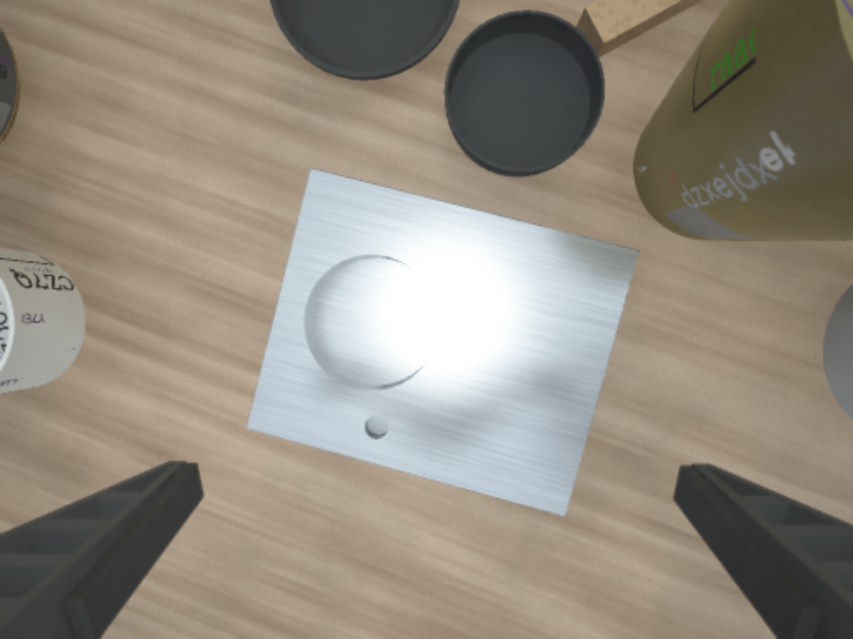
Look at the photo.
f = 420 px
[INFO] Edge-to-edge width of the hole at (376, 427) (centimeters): 0.8
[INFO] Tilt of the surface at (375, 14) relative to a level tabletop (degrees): 0
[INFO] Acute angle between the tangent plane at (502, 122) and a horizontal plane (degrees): 0
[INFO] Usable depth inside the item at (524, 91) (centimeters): 0.8
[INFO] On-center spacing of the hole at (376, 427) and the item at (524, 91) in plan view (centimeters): 11.9
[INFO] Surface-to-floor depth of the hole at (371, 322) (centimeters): 1.0
